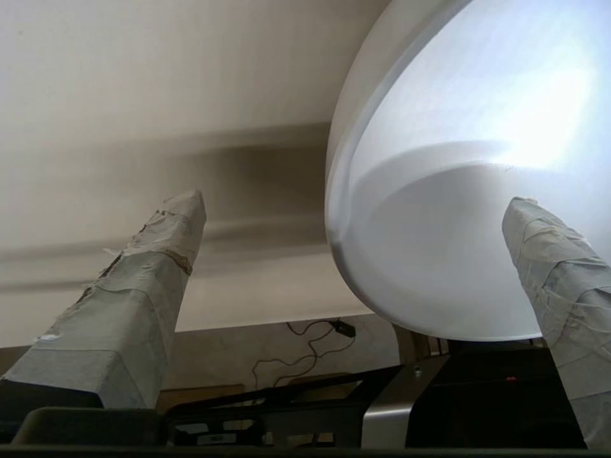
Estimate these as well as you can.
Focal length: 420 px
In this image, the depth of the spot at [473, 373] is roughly 45.8 cm.
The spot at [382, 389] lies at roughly 45.3 cm from the camera.
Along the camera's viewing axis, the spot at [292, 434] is 44.5 cm out.
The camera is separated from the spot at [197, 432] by 43.9 cm.
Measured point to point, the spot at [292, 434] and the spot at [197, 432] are 9.9 cm apart.
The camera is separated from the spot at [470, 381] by 45.1 cm.
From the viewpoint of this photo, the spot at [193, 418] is 43.8 cm away.
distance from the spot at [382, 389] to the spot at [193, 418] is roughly 20.2 cm
